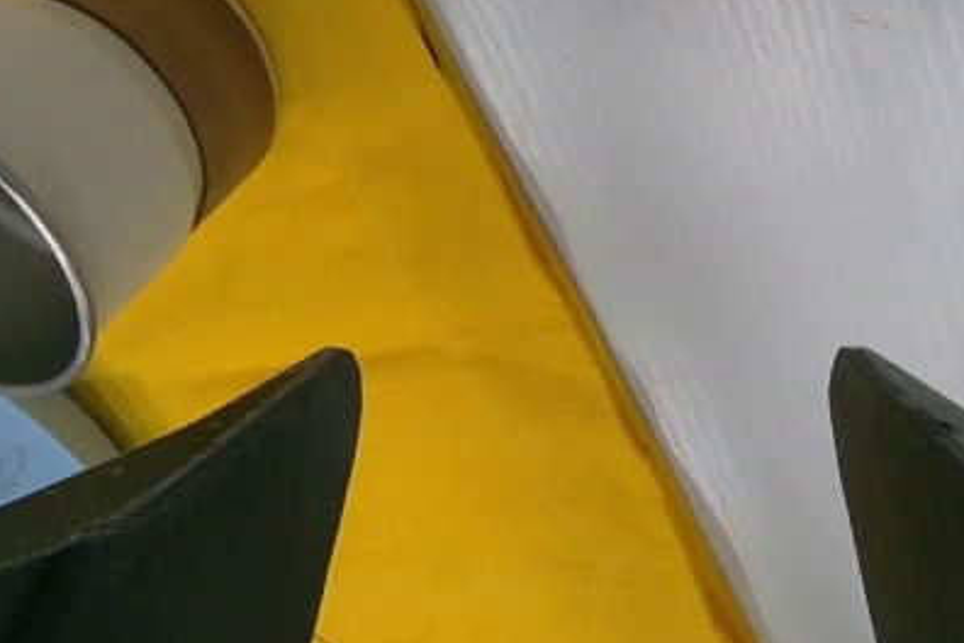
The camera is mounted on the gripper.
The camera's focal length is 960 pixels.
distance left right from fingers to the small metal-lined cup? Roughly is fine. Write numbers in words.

left: ten centimetres

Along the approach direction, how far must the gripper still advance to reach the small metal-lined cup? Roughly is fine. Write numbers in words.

four centimetres

